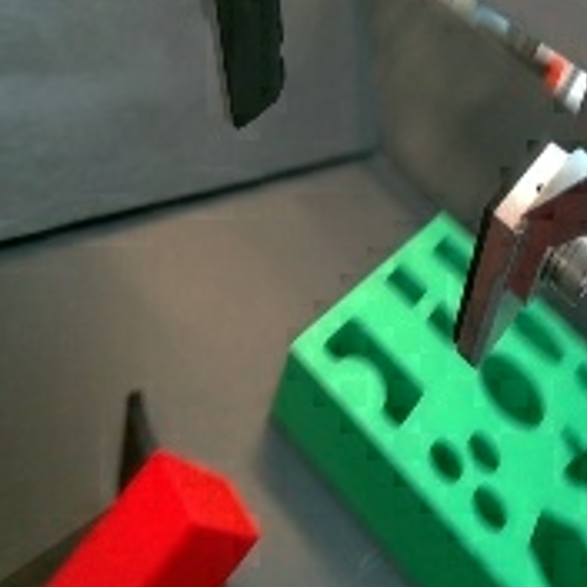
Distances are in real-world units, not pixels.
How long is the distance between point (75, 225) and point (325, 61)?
30.4 centimetres

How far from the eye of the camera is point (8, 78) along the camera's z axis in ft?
1.196

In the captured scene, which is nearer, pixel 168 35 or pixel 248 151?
pixel 168 35

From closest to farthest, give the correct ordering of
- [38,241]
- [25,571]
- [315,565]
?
1. [25,571]
2. [315,565]
3. [38,241]

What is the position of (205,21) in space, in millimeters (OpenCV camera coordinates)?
(-78, -182, 471)

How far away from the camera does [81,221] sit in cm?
39.9

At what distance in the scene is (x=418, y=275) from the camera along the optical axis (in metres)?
0.410

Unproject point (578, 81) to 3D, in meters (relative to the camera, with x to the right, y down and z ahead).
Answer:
(0.293, -0.164, 0.513)

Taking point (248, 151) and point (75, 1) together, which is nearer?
point (75, 1)

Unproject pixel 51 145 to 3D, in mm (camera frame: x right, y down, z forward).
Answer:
(-170, -79, 379)

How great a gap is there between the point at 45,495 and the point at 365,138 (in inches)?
17.71

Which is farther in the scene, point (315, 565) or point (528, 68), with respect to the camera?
point (528, 68)

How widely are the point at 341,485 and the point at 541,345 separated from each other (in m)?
0.217

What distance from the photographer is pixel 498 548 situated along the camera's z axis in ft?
0.920

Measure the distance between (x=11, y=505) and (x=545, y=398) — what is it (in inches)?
13.52

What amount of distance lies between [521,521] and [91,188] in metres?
0.340

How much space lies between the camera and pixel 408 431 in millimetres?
310

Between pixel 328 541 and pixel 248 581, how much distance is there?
0.053 meters

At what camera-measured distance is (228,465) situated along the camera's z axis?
319mm

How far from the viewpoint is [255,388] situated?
360 mm

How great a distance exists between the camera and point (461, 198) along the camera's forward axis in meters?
0.561

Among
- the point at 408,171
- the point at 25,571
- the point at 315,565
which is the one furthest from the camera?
the point at 408,171

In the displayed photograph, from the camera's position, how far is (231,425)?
338 mm
